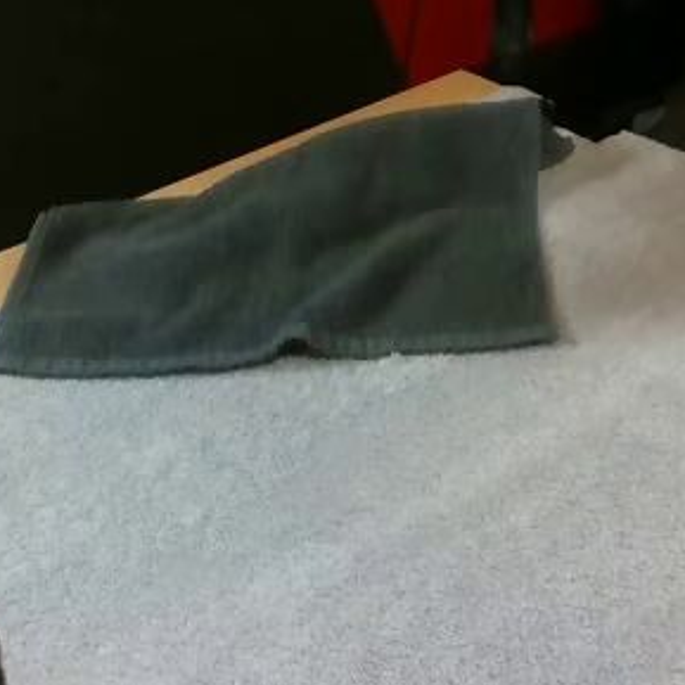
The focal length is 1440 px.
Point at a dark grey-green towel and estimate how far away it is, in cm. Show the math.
Position in the image: (385, 238)
Endpoints: (21, 262), (536, 222)
Size in the image = √((536 - 21)² + (262 - 222)²) = 517 px
Physical size ≈ 27.2 cm
Distance from the camera = focal length × physical size / size in the image = 1440 × 27.2 / 517 = 75.8 cm
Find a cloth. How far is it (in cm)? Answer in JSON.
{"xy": [349, 624], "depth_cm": 53.2}
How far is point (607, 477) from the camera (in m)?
0.594
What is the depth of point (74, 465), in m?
0.620
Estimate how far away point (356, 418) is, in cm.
63.6
